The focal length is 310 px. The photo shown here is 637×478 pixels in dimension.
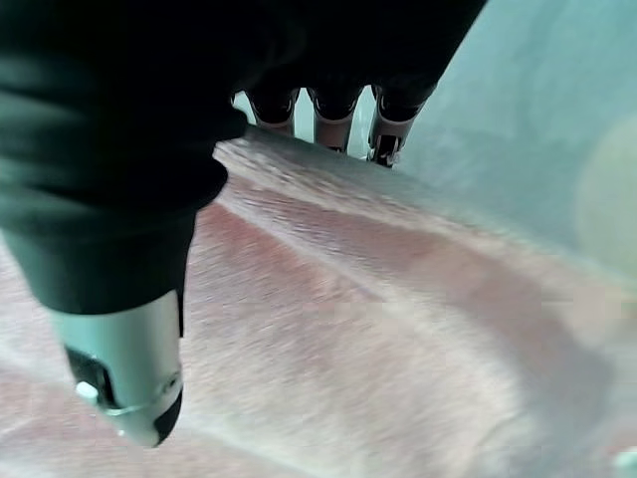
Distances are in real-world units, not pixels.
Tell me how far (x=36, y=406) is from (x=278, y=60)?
16.7 centimetres

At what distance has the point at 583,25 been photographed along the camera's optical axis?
0.147 meters

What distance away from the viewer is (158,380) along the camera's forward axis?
7.3 centimetres

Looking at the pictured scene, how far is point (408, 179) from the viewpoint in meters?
0.118

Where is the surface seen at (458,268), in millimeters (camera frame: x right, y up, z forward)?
(70, -6, 143)

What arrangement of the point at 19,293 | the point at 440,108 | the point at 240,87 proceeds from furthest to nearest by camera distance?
the point at 440,108
the point at 19,293
the point at 240,87

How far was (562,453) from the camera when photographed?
0.155 metres

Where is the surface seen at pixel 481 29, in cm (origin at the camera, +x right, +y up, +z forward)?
(8.5, 10.8, 15.1)

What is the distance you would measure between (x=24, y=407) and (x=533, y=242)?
0.238 metres

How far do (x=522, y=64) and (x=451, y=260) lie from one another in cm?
11.0

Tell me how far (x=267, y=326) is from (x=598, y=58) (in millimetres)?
204

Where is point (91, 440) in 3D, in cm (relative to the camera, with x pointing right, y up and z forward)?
(-9.3, -8.1, 13.8)

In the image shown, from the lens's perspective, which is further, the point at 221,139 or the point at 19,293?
the point at 19,293

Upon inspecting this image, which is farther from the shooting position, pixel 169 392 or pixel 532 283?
pixel 532 283

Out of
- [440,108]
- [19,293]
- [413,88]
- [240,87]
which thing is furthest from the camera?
[440,108]

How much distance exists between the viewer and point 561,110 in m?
0.165

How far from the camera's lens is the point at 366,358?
0.452ft

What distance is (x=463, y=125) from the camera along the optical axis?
170 mm

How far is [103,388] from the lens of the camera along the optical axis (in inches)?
2.67

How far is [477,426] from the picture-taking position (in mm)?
153

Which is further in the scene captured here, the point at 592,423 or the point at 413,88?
the point at 592,423

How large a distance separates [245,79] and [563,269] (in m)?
0.165

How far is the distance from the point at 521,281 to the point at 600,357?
6.2cm
